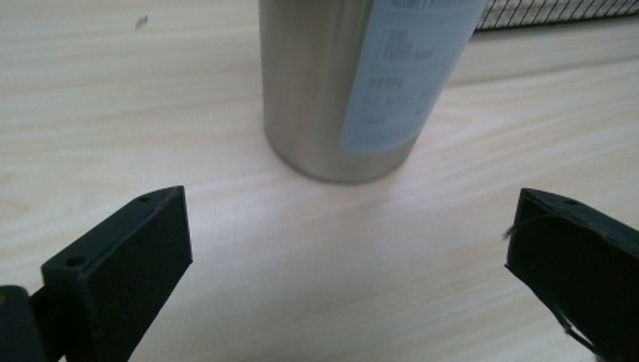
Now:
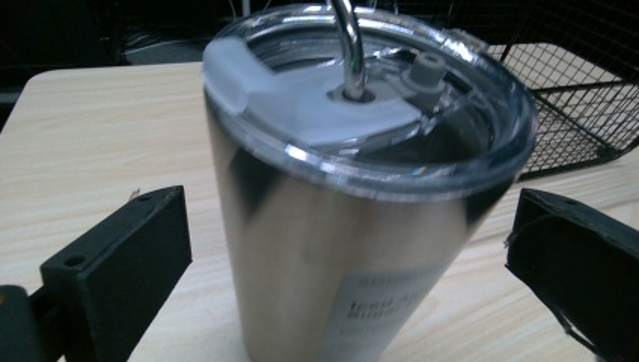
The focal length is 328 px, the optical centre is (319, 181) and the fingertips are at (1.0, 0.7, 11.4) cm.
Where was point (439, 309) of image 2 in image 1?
[472, 126]
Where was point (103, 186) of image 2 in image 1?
[107, 11]
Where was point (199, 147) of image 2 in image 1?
out of view
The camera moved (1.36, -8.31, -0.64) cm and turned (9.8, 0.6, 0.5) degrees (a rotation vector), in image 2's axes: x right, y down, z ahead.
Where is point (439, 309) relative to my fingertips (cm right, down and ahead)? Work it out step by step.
Match in image 1: (472, 126)
Lens distortion: small
With the camera's turn undone = (472, 126) rotated by (-9.8, -0.6, -0.5) degrees = (465, 181)
Disparity in y = 181 - 309 = -128 px
Pixels from centre = 181 - 181 = 0 px
Depth = (focal length * move down - pixels from centre * move ahead) / disparity = (328 * (-8.31) - 0 * (-0.64)) / (-128) = (-2725.68 - 0) / (-128) = -2725.68 / (-128) = 21.3 cm
Right of the camera = (x - centre x) * depth / focal length = (439 - 319) * 21.3 / 328 = 7.8 cm
Down from the camera = (y - centre y) * depth / focal length = (309 - 181) * 21.3 / 328 = 8.3 cm
From the fingertips = (right, down, depth) - fingertips = (7.8, 8.3, 21.3) - (1.0, 0.7, 11.4) = (6.8, 7.6, 9.9) cm
Between the fingers? no
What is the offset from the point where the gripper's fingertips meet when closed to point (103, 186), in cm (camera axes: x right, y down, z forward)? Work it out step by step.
Match in image 1: (107, 11)
Lens distortion: small
With the camera's turn undone = (107, 11) rotated by (-9.8, -0.6, -0.5) degrees = (116, 78)
Disparity in y = 78 - 186 = -108 px
Pixels from centre = 78 - 181 = -103 px
Depth = (focal length * move down - pixels from centre * move ahead) / disparity = (328 * (-8.31) - (-103) * (-0.64)) / (-108) = (-2725.68 - 65.92) / (-108) = -2791.6 / (-108) = 25.8 cm
Right of the camera: about -17.2 cm
Down from the camera: about 0.4 cm
From the fingertips = (right, down, depth) - fingertips = (-17.2, 0.4, 25.8) - (1.0, 0.7, 11.4) = (-18.2, -0.3, 14.4) cm
Between the fingers? no
